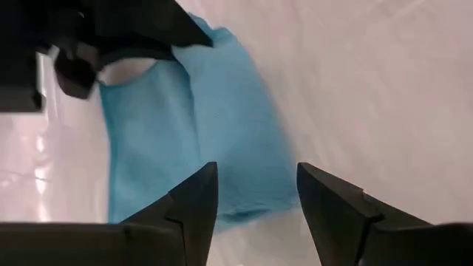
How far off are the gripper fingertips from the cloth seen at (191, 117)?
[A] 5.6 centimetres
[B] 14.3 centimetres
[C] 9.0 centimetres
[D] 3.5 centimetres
[C] 9.0 centimetres
